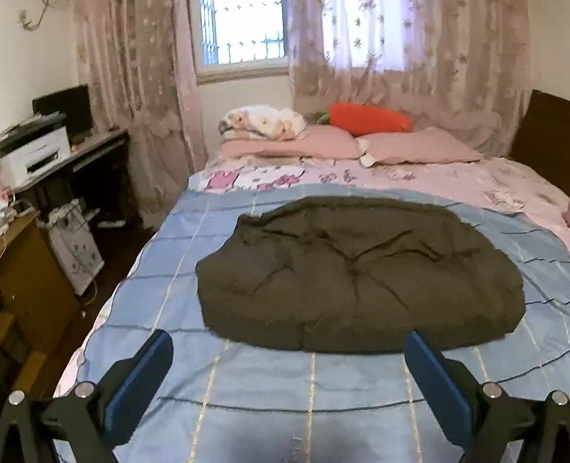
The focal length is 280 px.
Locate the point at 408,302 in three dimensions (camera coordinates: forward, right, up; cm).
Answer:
(37.3, 18.1, -10.1)

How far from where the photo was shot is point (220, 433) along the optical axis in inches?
12.15

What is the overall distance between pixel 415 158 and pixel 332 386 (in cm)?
114.6

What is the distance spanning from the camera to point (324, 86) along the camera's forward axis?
1412 millimetres

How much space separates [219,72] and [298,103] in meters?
0.517

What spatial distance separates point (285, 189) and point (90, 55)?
1.694 metres

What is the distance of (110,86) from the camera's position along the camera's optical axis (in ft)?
4.546

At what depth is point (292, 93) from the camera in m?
1.474

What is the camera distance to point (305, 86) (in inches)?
55.71

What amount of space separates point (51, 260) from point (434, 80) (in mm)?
2202

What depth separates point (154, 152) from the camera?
1.555m

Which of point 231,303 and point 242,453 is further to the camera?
point 231,303

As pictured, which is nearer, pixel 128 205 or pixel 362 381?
pixel 362 381

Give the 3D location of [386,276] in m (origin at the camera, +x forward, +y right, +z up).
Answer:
(0.404, 0.154, -0.068)

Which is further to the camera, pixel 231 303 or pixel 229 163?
pixel 229 163

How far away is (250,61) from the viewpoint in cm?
144.6

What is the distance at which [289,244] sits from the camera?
1.556 feet

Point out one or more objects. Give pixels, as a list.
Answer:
- barred window [241,10]
